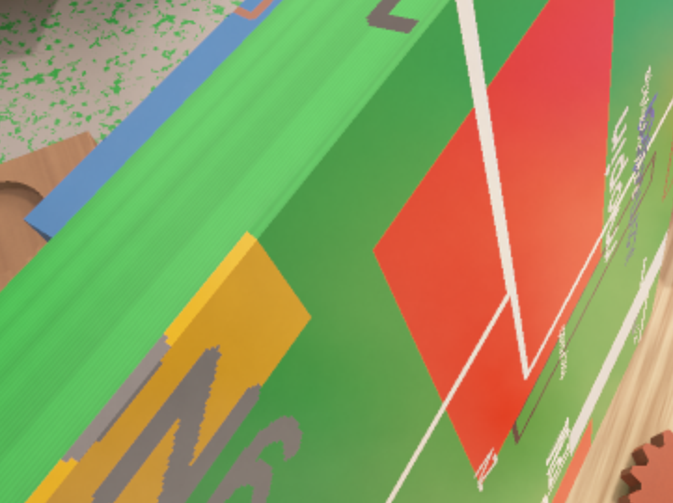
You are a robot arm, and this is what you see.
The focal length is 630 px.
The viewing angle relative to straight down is 27°.
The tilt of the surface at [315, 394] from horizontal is 74°.
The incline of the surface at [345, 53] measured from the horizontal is 16°.
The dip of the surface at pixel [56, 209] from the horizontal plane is 0°.
